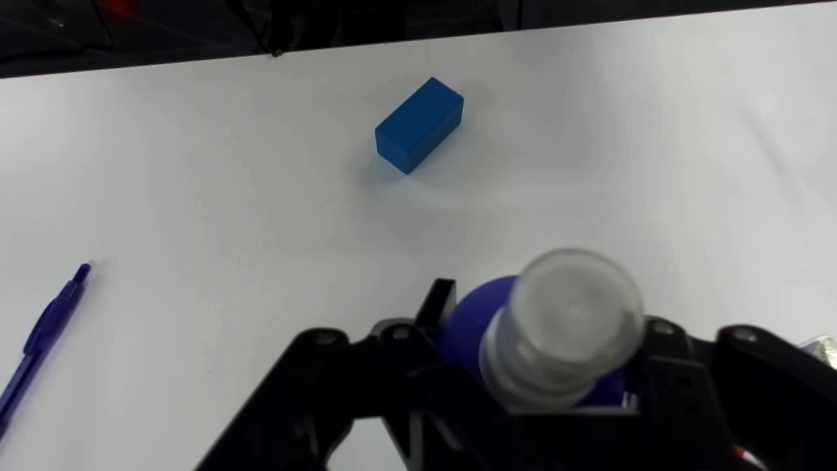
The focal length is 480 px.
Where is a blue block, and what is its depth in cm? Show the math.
Position in the image: (426, 118)
Opposite edges: (384, 158), (453, 91)
Size in pixels = sqrt((453 - 384)**2 + (158 - 91)**2) = 96 px
Physical size ~ 6.7 cm
Depth = focal length * physical size / size in pixels = 480 * 6.7 / 96 = 33.5 cm
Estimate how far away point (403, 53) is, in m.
0.39
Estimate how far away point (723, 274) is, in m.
0.31
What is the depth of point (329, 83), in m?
0.38
